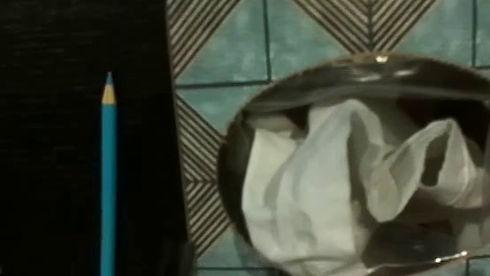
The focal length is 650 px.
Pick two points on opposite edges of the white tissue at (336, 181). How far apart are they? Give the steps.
True span ≈ 6.4 cm
Endpoints: (249, 234), (442, 119)
Apparent span = sqrt((442 - 249)^2 + (234 - 119)^2) = 225 px
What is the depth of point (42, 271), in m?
0.343
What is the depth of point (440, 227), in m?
0.197
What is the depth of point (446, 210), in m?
0.197
